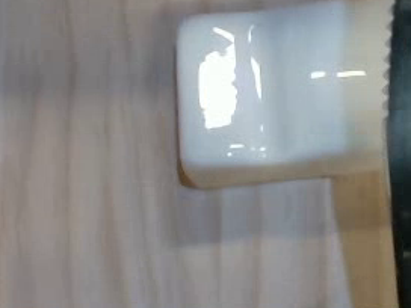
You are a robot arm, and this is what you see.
For this image, determine the depth of pixel x=171, y=2.
=> 28.0 cm.
Estimate, in the real 3D scene, the distance from pixel x=91, y=254 to pixel x=138, y=154.
=> 3.3 cm.
how far away is pixel x=240, y=56 from the camera in this shot
=> 25.0 cm.
What's the range from the camera to pixel x=138, y=154?
=> 27.3 cm.
From the camera, how far is pixel x=126, y=104?
=> 27.7 cm.
